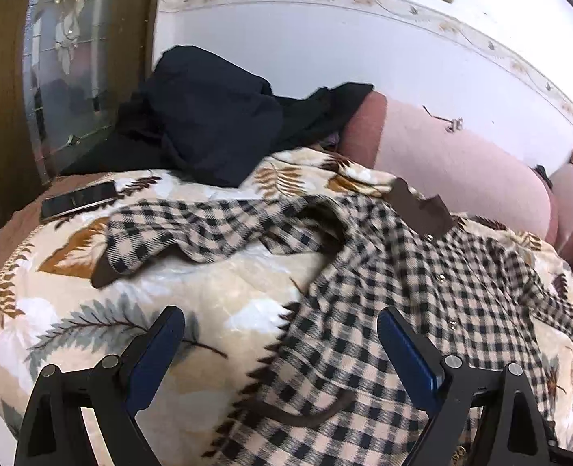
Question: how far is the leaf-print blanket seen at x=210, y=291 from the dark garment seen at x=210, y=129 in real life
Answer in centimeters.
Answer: 29.6 cm.

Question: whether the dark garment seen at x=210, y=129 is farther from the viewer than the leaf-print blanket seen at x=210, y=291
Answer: Yep.

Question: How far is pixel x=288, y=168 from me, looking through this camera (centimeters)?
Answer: 50.4 cm.

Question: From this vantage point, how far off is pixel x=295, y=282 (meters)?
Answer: 0.292 m.

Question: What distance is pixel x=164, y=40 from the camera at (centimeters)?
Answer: 75.7 cm.

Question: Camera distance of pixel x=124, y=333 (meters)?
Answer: 0.192 m.

